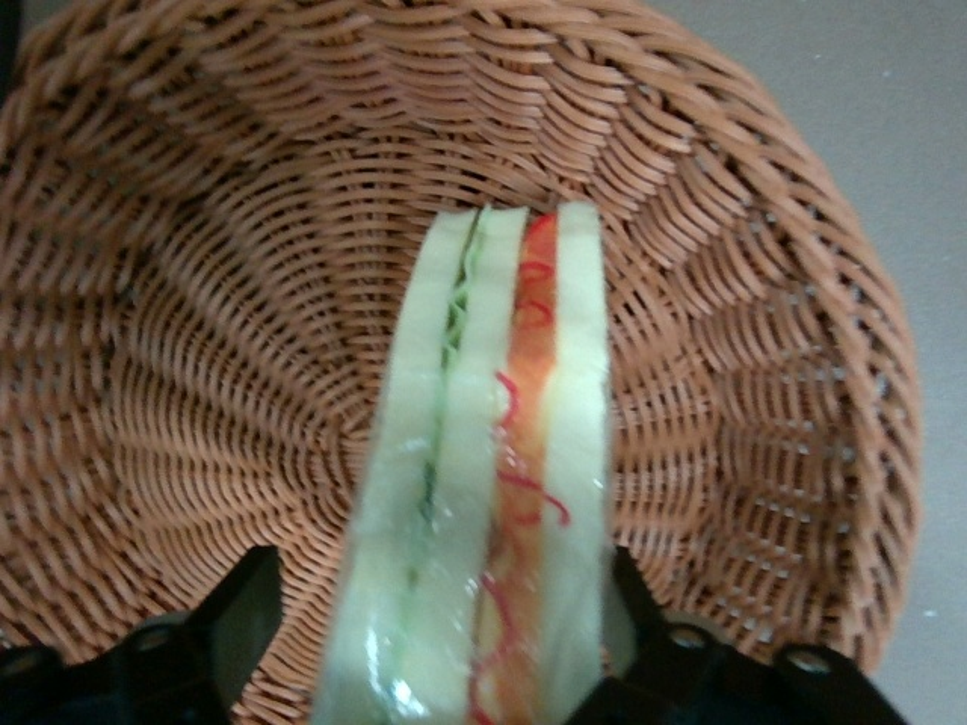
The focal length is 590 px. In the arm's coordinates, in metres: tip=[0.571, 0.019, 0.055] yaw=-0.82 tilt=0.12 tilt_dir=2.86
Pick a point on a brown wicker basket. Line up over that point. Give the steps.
Brown wicker basket: at (230, 169)
Going straight down, the gripper lands at: (463, 495)
Error right in the picture ≈ -0.073 m
Error up in the picture ≈ 0.109 m
Picture right, in the arm's axes = (cos(yaw), sin(yaw)) = (cos(-0.82), sin(-0.82)) = (0.682, -0.731)
Picture up, in the arm's axes = (-sin(yaw), cos(yaw)) = (0.731, 0.682)
Move = error right × picture right + error up × picture up = -0.073 × (0.682, -0.731) + 0.109 × (0.731, 0.682) = (0.030, 0.128) m
Goal = tip + move = (0.571, 0.019) + (0.030, 0.128) = (0.601, 0.147) m
Distance to move = √(0.030² + 0.128²) = 0.131 m
Lined up already (within 0.02 m)? 0.131 ≥ 0.02, so no
